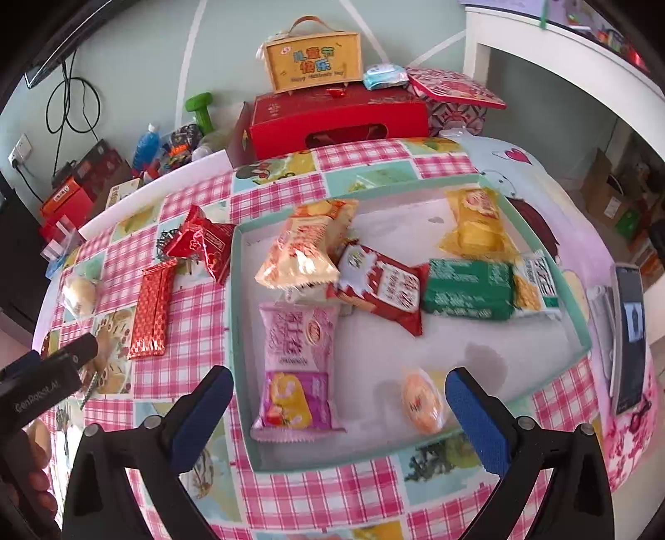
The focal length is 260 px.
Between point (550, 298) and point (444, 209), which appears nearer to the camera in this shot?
point (550, 298)

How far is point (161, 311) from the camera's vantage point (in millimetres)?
230

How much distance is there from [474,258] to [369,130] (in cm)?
34.1

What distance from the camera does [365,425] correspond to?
0.170 meters

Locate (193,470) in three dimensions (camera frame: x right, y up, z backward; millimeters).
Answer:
(-126, -156, -157)

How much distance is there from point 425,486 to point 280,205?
32.0 cm

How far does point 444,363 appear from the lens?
0.183 m

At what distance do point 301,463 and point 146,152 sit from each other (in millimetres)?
739

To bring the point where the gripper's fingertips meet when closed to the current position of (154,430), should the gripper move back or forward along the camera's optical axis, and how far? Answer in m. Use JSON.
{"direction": "back", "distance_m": 0.072}

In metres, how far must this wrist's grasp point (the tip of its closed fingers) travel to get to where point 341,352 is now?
0.072

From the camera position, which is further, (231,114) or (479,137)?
(231,114)

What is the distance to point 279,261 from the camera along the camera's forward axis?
183 millimetres

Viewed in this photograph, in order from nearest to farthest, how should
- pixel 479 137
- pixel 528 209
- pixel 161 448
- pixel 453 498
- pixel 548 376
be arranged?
pixel 161 448
pixel 453 498
pixel 548 376
pixel 528 209
pixel 479 137

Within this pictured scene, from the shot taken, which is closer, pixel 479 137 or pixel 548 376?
pixel 548 376

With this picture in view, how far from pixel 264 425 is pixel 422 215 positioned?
248 millimetres

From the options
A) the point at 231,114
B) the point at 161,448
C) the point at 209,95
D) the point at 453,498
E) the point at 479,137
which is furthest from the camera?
the point at 231,114

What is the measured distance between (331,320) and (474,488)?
178 millimetres

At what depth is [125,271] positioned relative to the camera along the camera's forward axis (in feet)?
0.912

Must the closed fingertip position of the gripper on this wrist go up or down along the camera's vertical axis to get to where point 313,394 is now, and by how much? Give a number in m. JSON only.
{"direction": "down", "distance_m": 0.029}

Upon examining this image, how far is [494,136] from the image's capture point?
0.651 metres

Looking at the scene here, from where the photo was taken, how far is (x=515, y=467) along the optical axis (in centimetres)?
4.4

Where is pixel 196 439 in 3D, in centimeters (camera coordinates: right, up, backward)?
(-4.9, -5.1, -6.8)

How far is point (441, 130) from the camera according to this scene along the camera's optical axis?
44.5 cm

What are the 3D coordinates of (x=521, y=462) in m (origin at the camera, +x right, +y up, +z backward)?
(0.052, -0.047, -0.045)

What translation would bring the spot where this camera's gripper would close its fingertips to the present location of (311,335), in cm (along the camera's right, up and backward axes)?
(-1.9, 0.7, -4.6)

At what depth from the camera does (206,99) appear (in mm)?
416

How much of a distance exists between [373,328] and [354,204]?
113 mm
